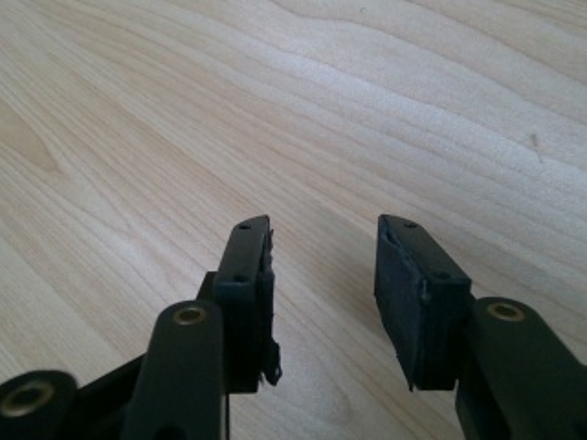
1. Depth ordering question: pixel 151,279 in front of pixel 332,354 relative to the camera?
A. No
B. Yes
A. No
2. Would pixel 109,321 be more than 20 cm from the camera in this shot?
A. No
B. Yes
A. No
3. Pixel 468,26 or pixel 131,81, which one's closer?
A. pixel 131,81
B. pixel 468,26
B. pixel 468,26
